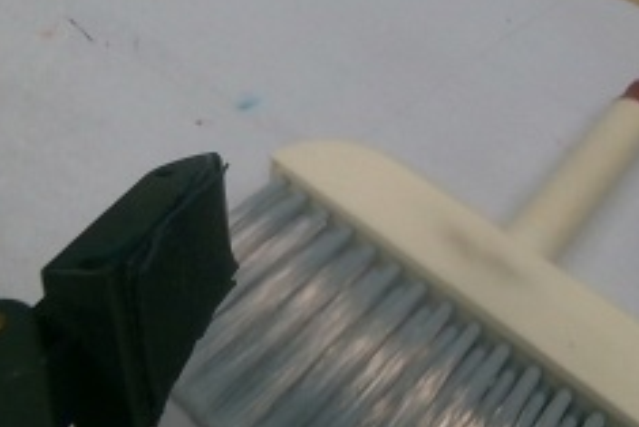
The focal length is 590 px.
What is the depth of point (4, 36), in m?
0.248
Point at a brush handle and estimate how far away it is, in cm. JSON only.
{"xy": [556, 210], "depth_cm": 20.9}
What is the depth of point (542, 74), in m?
0.309
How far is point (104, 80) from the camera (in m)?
0.240
